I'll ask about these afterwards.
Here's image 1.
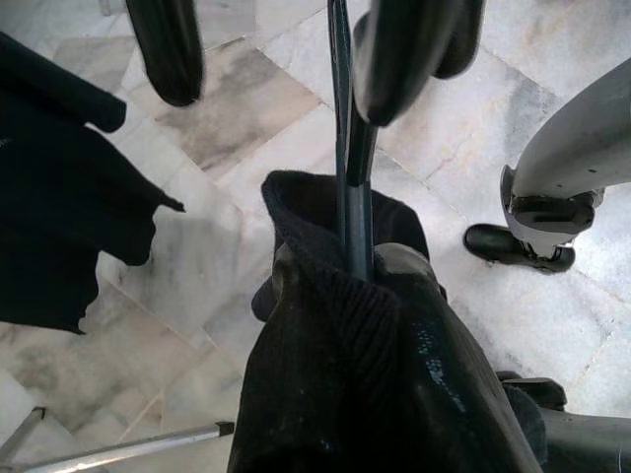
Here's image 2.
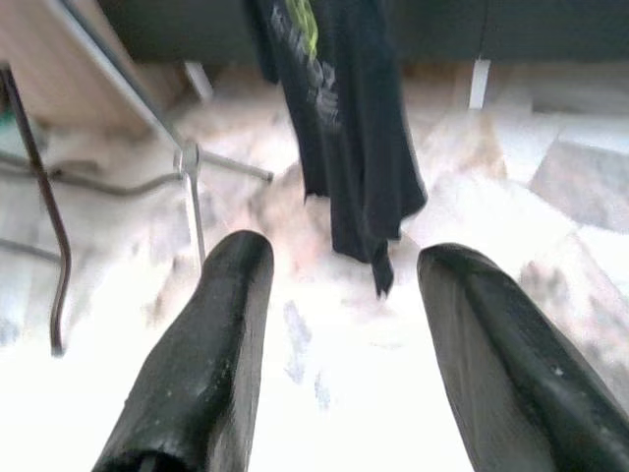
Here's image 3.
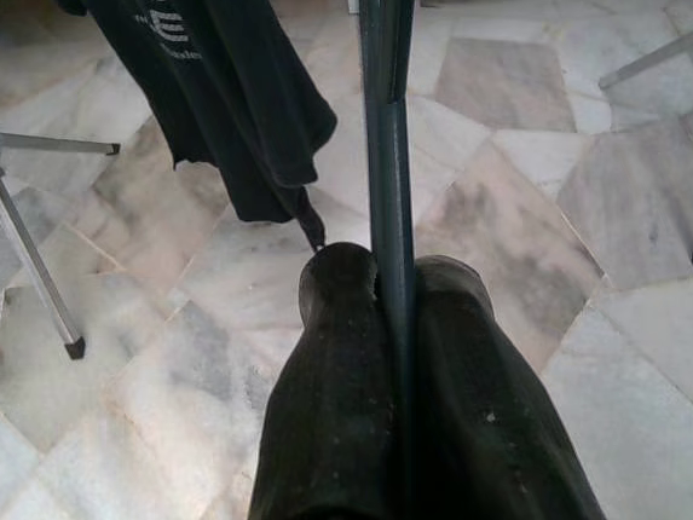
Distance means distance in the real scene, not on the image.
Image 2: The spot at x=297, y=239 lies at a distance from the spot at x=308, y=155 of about 29.7 cm.
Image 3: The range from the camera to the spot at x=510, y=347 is 6.7 cm.
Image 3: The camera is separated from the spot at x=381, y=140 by 8.1 cm.
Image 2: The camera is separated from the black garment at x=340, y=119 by 47.8 cm.
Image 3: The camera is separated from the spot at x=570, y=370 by 75.9 cm.
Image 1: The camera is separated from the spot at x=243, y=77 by 97.0 cm.
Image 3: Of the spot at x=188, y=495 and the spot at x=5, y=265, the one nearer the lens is the spot at x=188, y=495.
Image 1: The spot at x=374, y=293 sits 6.0 cm from the camera.
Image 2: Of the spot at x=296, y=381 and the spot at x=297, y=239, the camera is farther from the spot at x=297, y=239.
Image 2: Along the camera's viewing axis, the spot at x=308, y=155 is 80.8 cm out.
